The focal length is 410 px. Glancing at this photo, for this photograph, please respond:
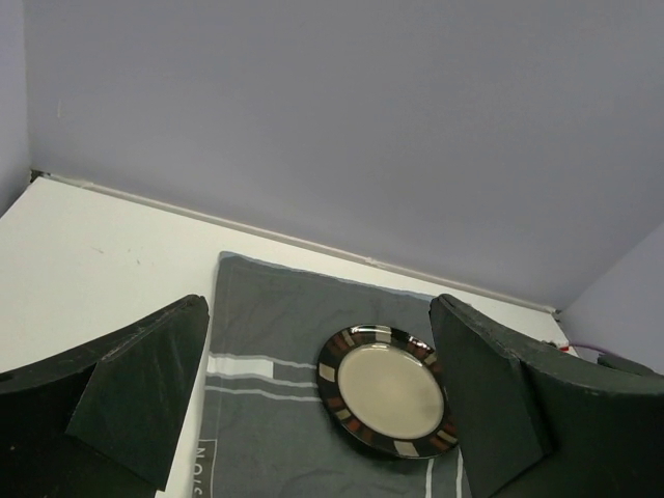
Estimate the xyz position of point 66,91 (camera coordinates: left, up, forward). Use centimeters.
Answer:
(39.5, 24.0, 59.1)

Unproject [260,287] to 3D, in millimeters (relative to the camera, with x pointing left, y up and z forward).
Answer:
(117, -52, 640)

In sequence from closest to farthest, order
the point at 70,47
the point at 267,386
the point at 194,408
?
the point at 194,408, the point at 267,386, the point at 70,47

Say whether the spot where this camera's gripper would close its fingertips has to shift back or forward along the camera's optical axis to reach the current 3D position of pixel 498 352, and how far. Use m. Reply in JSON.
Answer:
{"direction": "back", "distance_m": 0.059}

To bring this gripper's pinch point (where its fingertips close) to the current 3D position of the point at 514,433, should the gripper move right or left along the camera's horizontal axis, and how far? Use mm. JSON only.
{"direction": "right", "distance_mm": 43}

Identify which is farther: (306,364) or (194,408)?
(306,364)

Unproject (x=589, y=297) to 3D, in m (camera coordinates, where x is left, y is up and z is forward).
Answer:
(-0.618, -0.102, 0.976)

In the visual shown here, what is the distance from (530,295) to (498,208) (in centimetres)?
30.5

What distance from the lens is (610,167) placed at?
0.759 meters

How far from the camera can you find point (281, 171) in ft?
2.322

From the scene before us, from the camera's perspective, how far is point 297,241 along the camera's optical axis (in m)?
0.788

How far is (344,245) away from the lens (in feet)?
2.719

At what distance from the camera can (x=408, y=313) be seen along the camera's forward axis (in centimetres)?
74.5

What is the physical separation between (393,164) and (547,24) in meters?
0.302

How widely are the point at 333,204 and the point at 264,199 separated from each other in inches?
5.06

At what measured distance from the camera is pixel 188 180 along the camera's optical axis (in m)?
0.701

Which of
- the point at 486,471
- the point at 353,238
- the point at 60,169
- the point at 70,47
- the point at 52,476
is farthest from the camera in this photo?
the point at 353,238

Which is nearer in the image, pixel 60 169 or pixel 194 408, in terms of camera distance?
pixel 194 408

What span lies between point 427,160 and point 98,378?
0.697m

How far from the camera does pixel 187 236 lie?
0.673 meters

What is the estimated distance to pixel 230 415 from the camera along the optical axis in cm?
46.8

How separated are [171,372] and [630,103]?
2.734 ft

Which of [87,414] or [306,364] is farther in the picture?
[306,364]

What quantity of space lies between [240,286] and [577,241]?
724mm

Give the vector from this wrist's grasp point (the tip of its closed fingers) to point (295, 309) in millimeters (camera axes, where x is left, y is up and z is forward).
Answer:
(56, -69, 485)

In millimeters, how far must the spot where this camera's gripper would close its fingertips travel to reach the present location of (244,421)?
378

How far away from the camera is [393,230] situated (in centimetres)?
81.6
